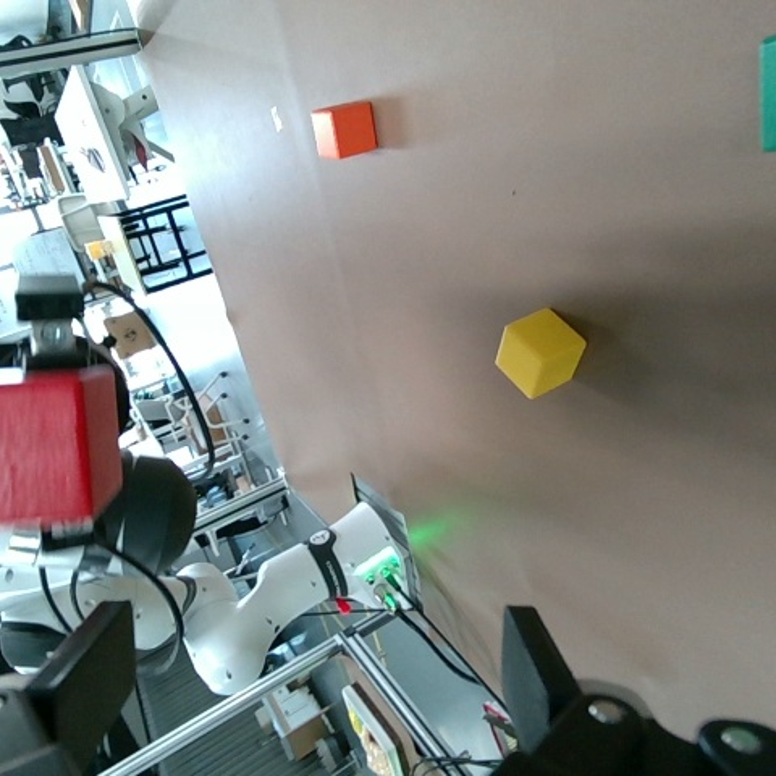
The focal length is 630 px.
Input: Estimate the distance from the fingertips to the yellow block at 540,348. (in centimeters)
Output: The gap is 39.4 cm.
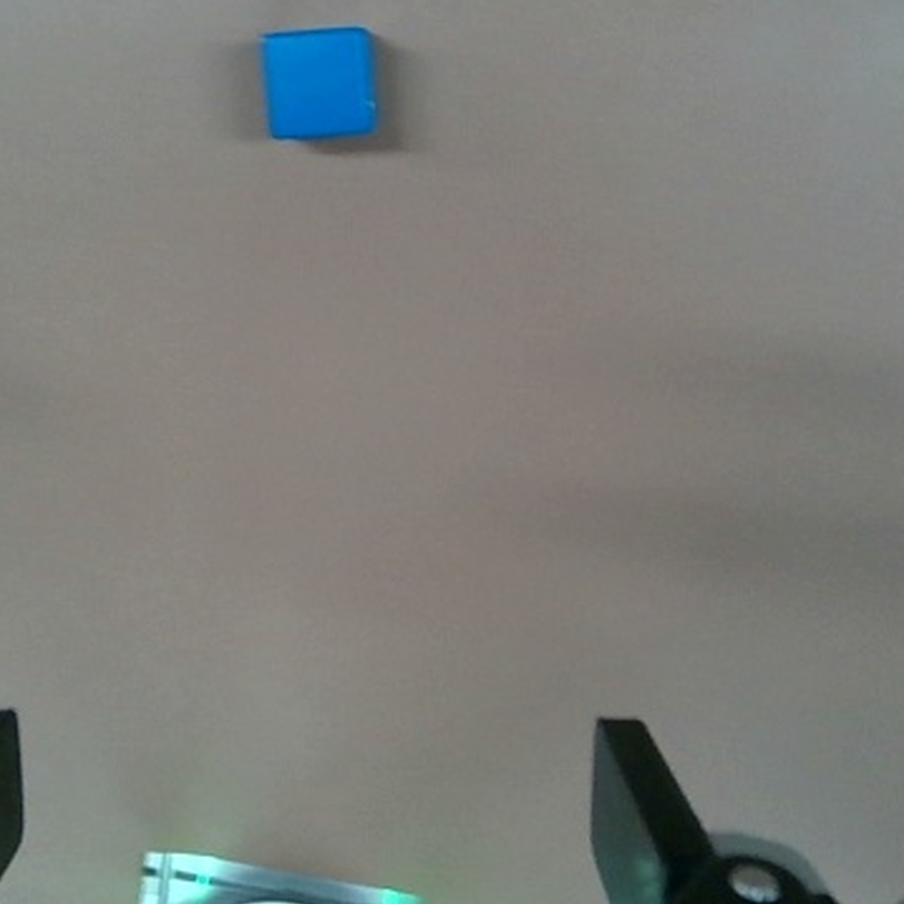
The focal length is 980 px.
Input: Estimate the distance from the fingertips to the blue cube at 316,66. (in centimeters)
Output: The gap is 36.9 cm.
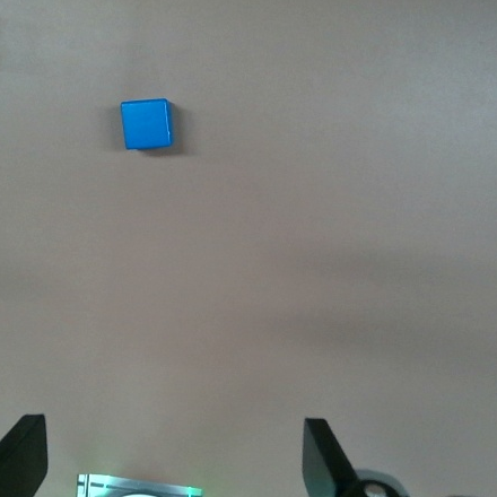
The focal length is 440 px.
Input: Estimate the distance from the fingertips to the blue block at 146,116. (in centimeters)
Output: The gap is 38.1 cm.
